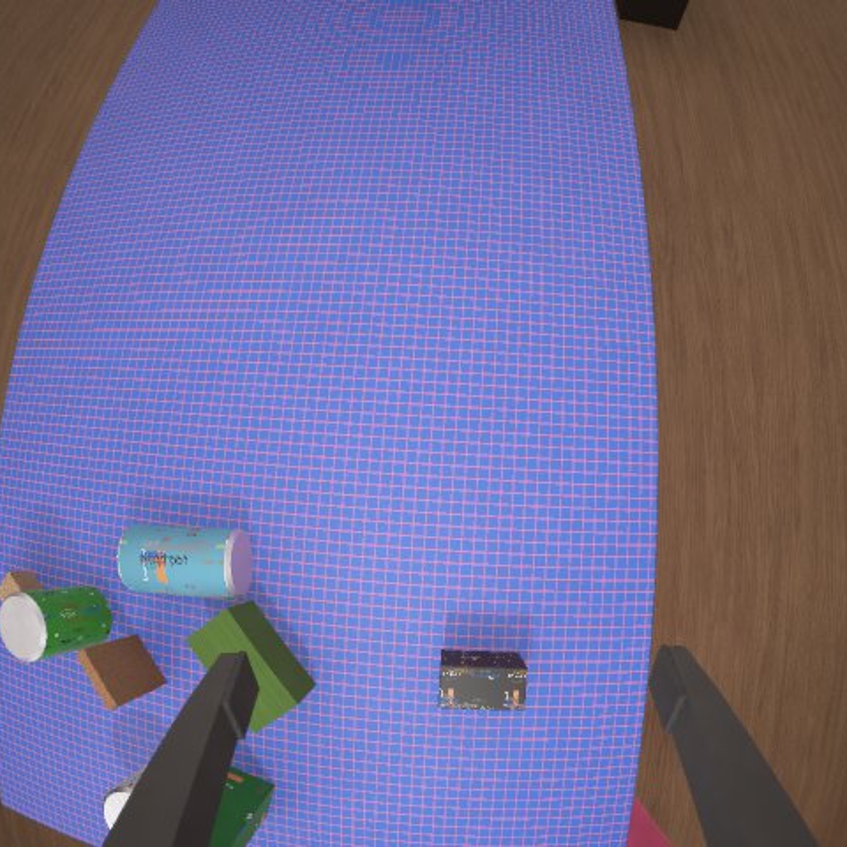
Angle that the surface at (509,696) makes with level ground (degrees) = 0
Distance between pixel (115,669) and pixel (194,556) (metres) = 0.143
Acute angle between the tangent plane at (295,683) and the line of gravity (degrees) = 1
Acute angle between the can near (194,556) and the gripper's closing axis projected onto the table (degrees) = 1
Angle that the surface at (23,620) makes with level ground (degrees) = 0
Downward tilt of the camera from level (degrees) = 78
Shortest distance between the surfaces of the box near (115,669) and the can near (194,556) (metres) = 0.054
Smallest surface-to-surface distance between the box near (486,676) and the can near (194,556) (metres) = 0.188
